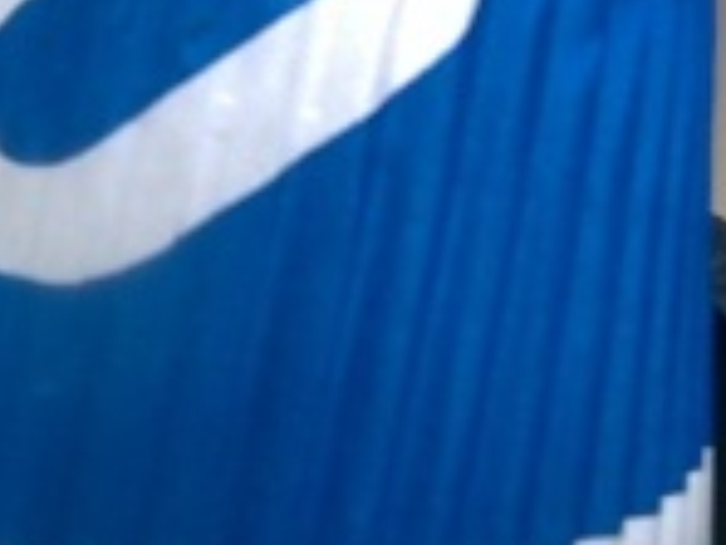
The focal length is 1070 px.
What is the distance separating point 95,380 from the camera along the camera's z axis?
0.05 metres

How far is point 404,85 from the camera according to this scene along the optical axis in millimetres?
53

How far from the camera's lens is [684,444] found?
0.222ft

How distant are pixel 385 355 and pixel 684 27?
2.4 centimetres

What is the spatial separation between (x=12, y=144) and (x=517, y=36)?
0.03m

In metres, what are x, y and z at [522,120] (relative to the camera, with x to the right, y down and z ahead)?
(0.008, -0.008, 0.056)

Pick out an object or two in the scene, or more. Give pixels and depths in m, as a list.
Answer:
- held cup (233, 184): 0.052 m

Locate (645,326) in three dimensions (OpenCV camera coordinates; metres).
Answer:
(0.014, 0.003, 0.063)

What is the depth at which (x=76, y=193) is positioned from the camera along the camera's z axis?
0.171ft

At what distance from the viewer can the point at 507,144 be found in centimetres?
5.6

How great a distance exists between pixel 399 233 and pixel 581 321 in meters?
0.01

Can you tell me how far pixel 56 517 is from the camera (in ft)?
0.18

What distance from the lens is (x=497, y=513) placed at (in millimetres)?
59

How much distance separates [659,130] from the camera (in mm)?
61
